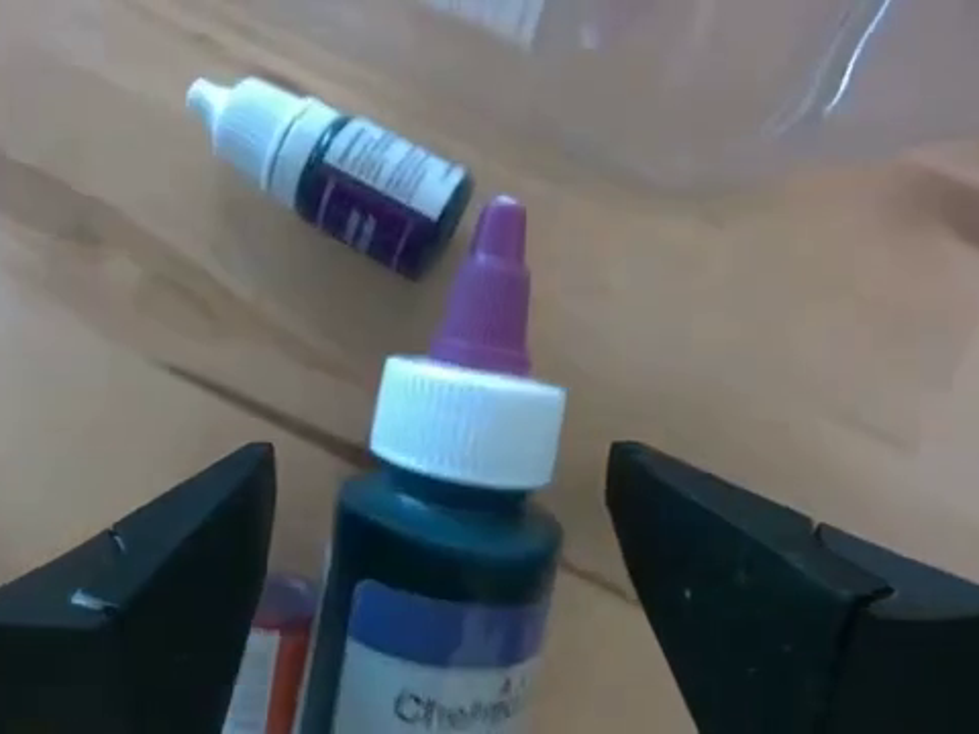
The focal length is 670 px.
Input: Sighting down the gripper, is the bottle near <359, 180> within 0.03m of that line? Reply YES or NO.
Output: NO
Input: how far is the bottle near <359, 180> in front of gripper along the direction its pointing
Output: about 0.6cm
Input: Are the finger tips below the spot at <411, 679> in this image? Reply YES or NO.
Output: NO
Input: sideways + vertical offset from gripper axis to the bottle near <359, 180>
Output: left 1.6cm, up 4.7cm
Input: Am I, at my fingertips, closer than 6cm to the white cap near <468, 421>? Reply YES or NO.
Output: YES
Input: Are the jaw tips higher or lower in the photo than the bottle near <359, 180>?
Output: lower
